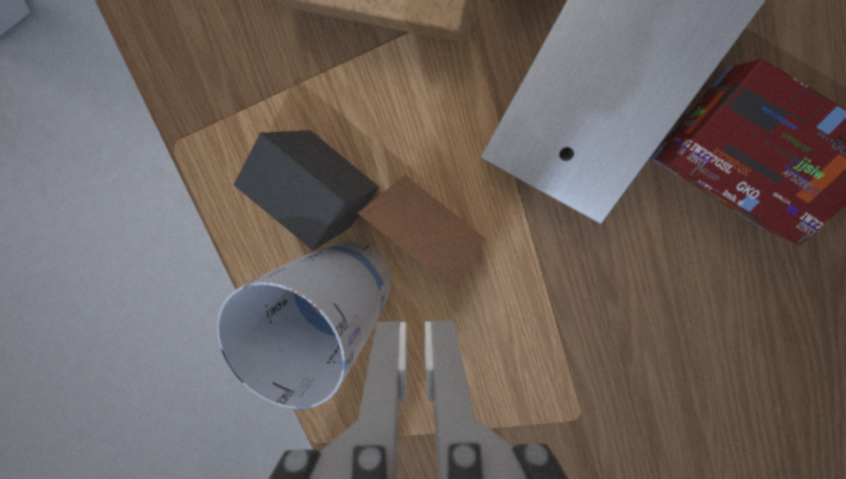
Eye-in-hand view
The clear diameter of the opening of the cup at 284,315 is 2.7 inches.
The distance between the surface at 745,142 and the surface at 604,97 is 2.5 inches.
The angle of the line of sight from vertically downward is 22°.
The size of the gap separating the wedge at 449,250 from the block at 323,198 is 0.3 inches.
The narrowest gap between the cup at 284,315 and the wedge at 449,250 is 1.3 inches.
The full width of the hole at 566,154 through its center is 0.3 inches.
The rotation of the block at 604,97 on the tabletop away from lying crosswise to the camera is 63°.
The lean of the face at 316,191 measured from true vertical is 90°.
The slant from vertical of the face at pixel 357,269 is 6°.
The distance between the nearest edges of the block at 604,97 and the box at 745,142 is 0.3 inches.
